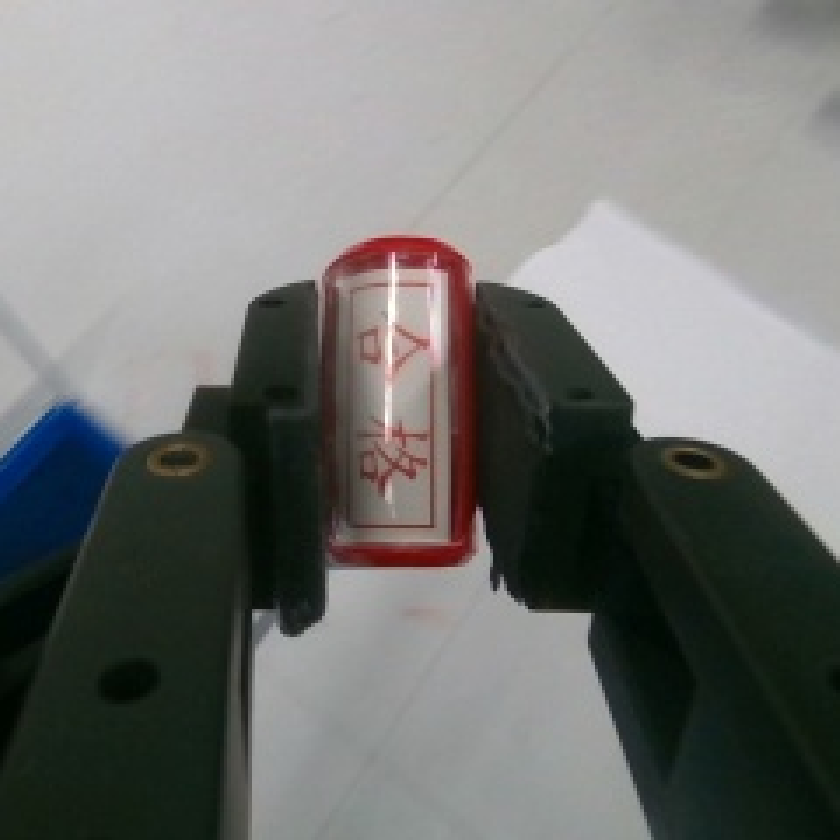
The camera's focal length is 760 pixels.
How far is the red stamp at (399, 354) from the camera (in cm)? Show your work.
Physical span ≈ 4.6 cm
Edge pixels: (399, 239), (399, 565)
Span in pixels = 565 − 239 = 326 px
Depth = focal length × physical span ÷ span in pixels = 760 × 4.6 ÷ 326 = 10.7 cm
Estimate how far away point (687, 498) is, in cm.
7.4
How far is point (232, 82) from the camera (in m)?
0.300
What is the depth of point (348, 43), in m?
0.313
